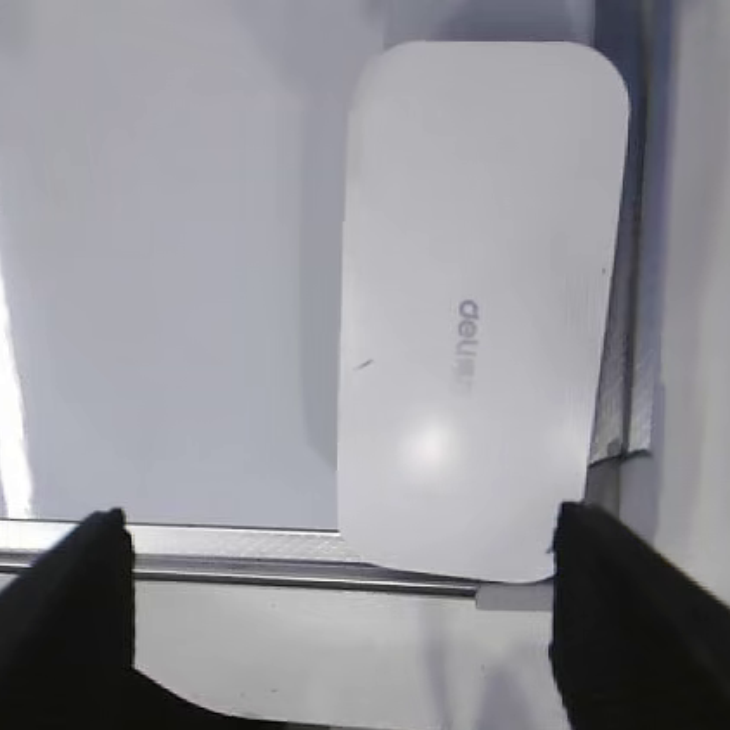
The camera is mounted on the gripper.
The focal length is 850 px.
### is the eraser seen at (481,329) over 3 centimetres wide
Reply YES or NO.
YES

